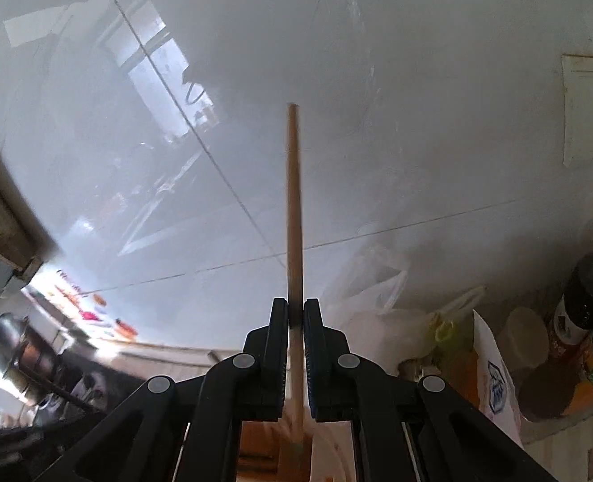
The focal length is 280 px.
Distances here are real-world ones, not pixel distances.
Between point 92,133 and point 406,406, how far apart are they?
29.8cm

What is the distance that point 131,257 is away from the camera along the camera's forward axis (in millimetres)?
317

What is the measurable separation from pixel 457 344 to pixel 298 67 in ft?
0.828

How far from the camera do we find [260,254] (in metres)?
0.265

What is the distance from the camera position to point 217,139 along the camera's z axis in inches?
7.43

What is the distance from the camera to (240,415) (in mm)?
63

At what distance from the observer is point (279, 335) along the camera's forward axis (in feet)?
0.297

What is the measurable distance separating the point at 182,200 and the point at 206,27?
5.93 inches

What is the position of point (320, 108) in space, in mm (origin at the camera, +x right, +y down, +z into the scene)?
(15, -84, 162)

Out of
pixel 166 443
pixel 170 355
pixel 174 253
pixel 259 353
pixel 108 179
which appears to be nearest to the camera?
pixel 166 443

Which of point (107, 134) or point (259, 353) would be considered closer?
point (259, 353)

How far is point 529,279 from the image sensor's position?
0.739 feet

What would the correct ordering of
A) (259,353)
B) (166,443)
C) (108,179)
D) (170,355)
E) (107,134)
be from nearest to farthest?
(166,443) → (259,353) → (107,134) → (108,179) → (170,355)

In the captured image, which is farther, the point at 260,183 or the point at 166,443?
the point at 260,183

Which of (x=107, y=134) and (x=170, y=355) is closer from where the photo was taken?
(x=107, y=134)

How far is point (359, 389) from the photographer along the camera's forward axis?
65 mm

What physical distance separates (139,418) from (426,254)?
240 millimetres

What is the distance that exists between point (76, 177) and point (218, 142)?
0.657ft

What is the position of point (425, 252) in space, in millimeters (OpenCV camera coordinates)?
(116, 11, 229)

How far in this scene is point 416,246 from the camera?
0.226 meters

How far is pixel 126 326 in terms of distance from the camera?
51.3 cm

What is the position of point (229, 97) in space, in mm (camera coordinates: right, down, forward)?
(-45, -96, 165)

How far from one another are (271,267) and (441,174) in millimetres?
179
